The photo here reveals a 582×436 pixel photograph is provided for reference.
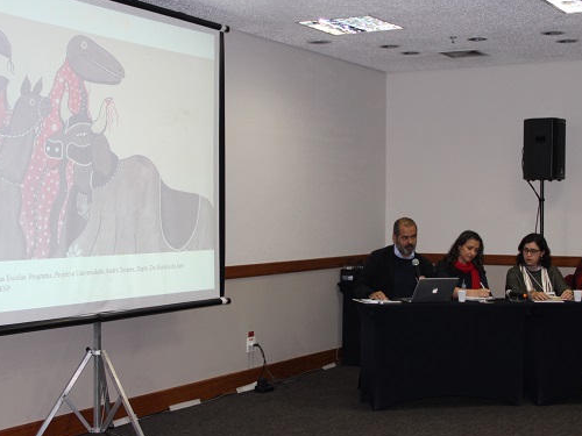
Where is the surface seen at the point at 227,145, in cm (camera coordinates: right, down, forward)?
(-47, -54, 685)

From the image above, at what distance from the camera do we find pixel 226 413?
632 cm

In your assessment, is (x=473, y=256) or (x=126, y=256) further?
(x=473, y=256)

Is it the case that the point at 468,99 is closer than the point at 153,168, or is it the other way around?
the point at 153,168

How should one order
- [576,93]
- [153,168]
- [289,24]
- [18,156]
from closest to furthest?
1. [18,156]
2. [153,168]
3. [289,24]
4. [576,93]

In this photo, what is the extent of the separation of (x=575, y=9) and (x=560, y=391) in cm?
265

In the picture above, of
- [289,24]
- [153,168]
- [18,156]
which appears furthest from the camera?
[289,24]

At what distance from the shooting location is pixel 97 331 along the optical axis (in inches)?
200

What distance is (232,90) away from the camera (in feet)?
22.5

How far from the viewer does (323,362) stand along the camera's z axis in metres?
8.07

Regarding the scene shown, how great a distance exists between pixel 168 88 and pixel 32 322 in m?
1.73

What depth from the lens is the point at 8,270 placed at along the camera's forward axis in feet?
15.2

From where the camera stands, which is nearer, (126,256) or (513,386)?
(126,256)

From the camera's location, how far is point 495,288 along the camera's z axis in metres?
8.62

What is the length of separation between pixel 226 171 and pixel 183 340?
1283mm

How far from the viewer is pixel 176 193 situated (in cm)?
568

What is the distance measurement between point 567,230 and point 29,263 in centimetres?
522

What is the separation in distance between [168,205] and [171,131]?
0.45 metres

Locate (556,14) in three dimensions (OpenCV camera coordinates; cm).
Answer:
(180, -138, 624)

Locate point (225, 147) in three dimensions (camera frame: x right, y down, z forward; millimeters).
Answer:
(-465, -502, 6494)

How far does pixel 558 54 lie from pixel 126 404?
495 cm

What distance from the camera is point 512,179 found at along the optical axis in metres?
8.54

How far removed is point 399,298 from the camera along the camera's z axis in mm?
6737
